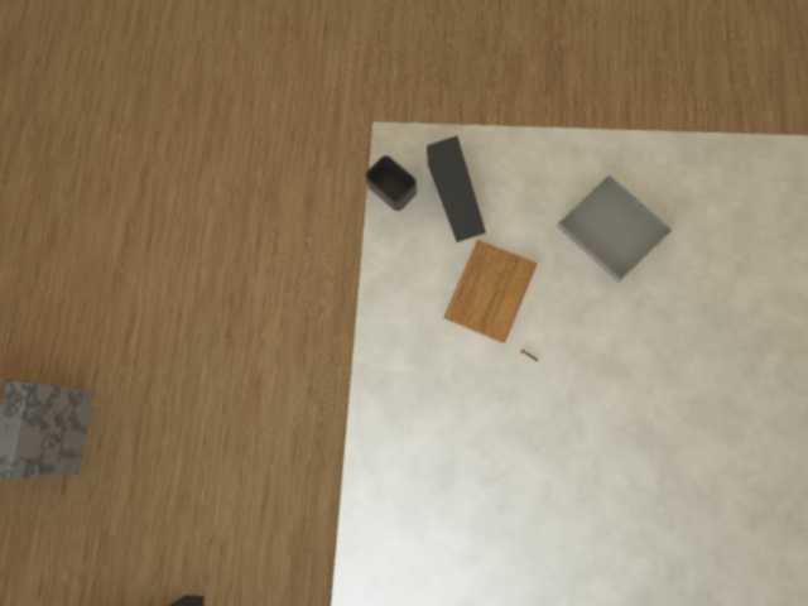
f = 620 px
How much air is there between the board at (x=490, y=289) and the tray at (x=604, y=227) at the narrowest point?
8 centimeters
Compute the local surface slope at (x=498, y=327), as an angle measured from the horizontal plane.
0°
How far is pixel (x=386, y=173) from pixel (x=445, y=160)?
13 centimeters
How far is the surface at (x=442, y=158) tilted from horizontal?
25°
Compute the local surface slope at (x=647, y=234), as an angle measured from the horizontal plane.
0°
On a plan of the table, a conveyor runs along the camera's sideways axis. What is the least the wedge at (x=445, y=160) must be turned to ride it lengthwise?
72°
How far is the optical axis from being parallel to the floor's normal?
14°
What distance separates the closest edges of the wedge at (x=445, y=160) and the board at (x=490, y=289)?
1 centimeter
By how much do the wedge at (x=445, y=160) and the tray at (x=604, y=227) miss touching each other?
14 centimeters
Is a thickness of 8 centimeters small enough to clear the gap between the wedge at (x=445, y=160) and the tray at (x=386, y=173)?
no
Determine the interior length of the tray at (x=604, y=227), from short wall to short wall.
16 centimeters
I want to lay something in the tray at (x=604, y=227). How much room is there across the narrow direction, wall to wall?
14 centimeters
